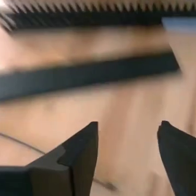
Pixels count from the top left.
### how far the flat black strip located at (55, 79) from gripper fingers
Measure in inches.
7.5 inches.

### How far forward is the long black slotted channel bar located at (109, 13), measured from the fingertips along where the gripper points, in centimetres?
22.6 centimetres.

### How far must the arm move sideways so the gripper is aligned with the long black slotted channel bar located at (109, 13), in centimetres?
1.3 centimetres left.

